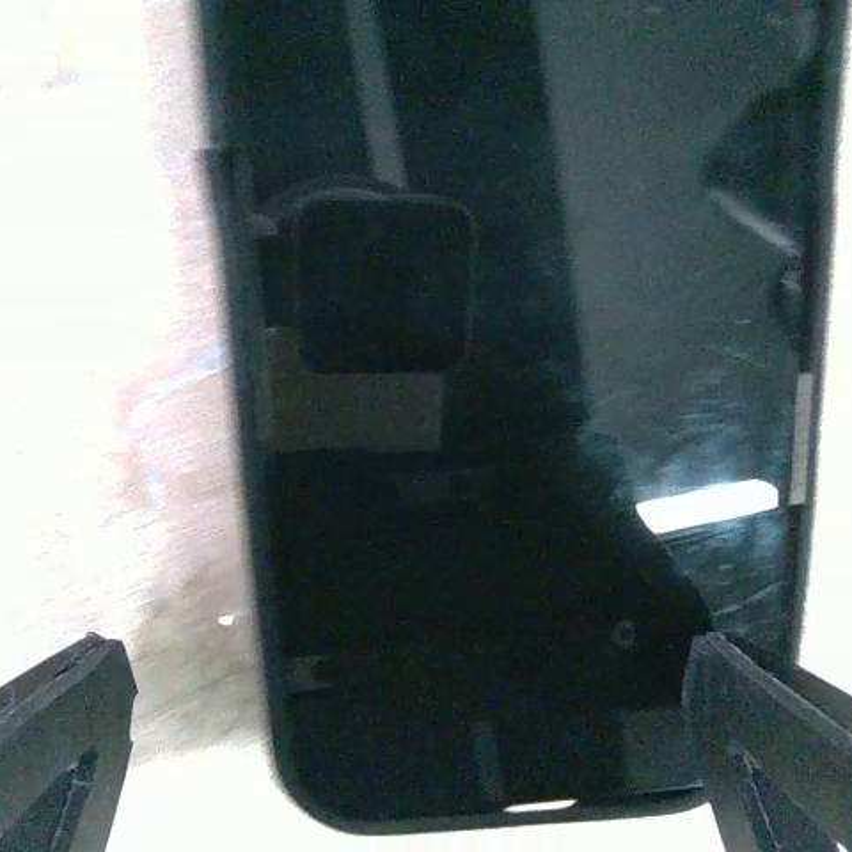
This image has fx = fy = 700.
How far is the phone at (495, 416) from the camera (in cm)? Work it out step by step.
Actual span ≈ 8.3 cm
Opposite edges: (238, 416), (813, 416)
Apparent span = 813 - 238 = 575 px
Distance from the camera = focal length * actual span / apparent span = 700 * 8.3 / 575 = 10.1 cm
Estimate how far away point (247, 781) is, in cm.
10.6
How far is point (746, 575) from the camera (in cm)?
10.5
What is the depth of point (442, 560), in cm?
10.1
